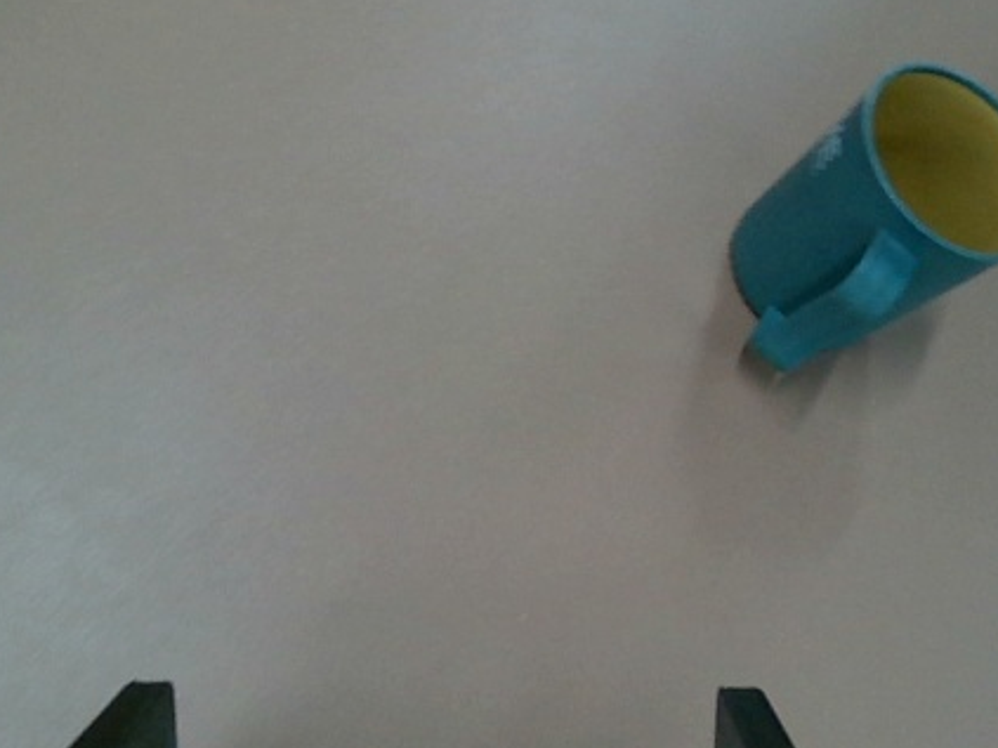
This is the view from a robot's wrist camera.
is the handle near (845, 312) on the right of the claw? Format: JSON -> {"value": true}
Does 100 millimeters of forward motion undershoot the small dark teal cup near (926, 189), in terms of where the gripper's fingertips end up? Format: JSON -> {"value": true}
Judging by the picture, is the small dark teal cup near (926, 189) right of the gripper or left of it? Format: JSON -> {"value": "right"}
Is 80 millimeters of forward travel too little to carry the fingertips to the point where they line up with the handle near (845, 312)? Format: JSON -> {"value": true}
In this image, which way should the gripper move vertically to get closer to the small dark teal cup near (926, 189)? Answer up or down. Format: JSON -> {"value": "up"}
